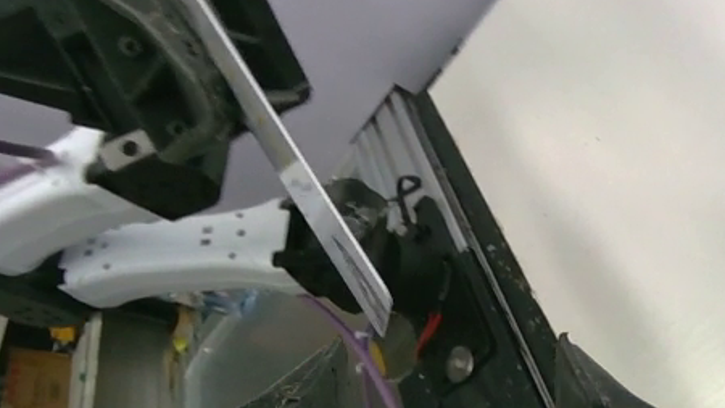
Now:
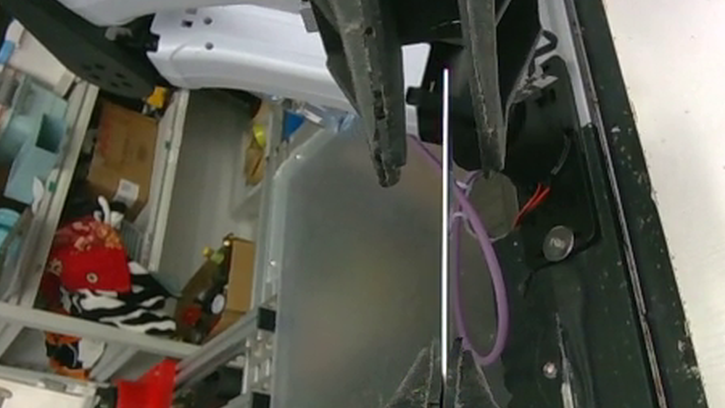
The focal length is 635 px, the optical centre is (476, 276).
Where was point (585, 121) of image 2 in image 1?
[462, 247]
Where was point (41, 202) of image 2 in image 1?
out of view
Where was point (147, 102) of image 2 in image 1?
[57, 338]
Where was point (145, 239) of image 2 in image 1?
out of view
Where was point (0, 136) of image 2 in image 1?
out of view
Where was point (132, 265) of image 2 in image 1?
out of view
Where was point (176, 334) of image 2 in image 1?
out of view
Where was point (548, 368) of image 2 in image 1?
out of view
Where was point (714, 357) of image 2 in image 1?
out of view
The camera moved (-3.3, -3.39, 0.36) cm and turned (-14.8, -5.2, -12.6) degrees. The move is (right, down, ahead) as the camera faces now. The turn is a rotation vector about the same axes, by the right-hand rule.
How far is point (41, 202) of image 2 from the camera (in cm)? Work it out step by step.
Match in image 1: out of view, so can't triangulate
Depth by eye ≈ 192.5 cm
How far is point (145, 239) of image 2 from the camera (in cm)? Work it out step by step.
Match in image 1: out of view, so can't triangulate
Depth by eye ≈ 213.6 cm
